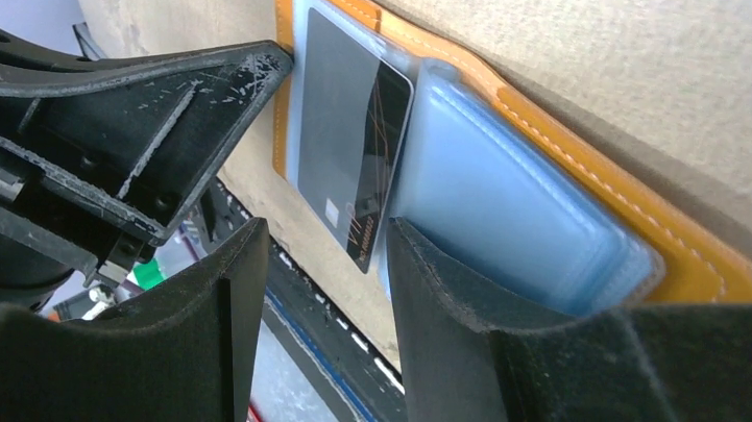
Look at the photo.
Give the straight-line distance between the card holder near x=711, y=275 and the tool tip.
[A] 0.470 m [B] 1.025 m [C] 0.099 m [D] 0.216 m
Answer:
C
